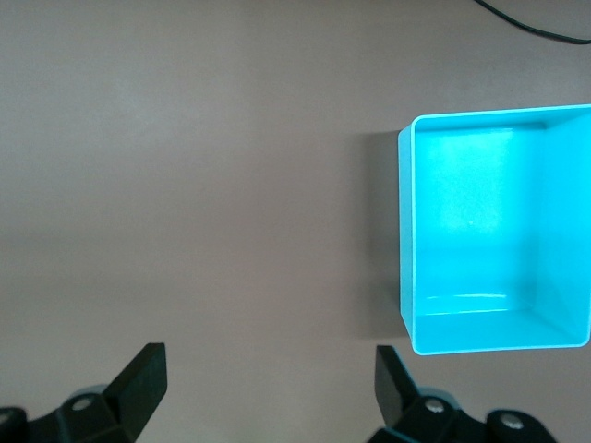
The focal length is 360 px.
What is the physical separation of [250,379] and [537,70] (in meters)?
0.63

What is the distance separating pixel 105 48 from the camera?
49.8 cm

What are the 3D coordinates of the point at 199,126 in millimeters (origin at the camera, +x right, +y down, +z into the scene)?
(-142, -138, 511)

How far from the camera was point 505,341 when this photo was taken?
465 mm

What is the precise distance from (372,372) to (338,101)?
41.9cm

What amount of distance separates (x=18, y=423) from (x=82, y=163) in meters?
0.51

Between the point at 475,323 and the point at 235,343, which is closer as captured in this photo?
the point at 475,323

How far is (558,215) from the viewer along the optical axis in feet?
1.60

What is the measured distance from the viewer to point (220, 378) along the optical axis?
22.73 inches

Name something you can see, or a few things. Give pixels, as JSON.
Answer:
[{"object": "cyan bin", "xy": [405, 231]}]

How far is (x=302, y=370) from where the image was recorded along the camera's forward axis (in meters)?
0.57

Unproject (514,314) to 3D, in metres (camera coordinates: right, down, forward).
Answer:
(0.325, 0.137, 0.530)

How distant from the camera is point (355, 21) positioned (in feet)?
1.59

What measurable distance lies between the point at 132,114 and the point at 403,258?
17.47 inches

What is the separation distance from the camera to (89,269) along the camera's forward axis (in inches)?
21.70

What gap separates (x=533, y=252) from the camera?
532 mm

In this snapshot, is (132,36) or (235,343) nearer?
(132,36)
